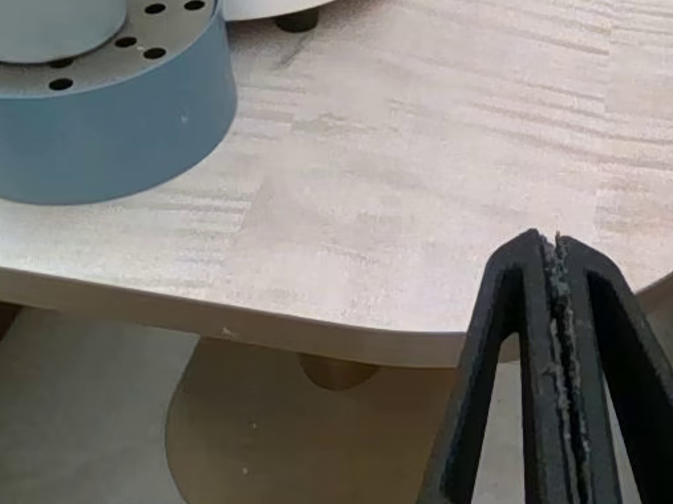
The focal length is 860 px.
Is the spot at pixel x=218, y=399 farther from the camera than the spot at pixel x=130, y=171, or is it the other way around?
Answer: The spot at pixel x=218, y=399.
Find the depth of the drip tray at x=68, y=113.
Answer: About 317 mm.
The spot at pixel x=4, y=454 closer than 830 mm to the lens?
Answer: Nope.
Between the spot at pixel x=260, y=43 and the spot at pixel x=113, y=73, which is further from where the shot was taken?
Answer: The spot at pixel x=260, y=43.
Work out how far the spot at pixel x=467, y=149 is from the camera's viewpoint.
Answer: About 359 mm.
Could you estimate how far the spot at pixel x=78, y=277 is from the camera?
Answer: About 318 mm.
need distance the drip tray at x=68, y=113 to the spot at pixel x=467, y=149
Answer: About 153 mm.
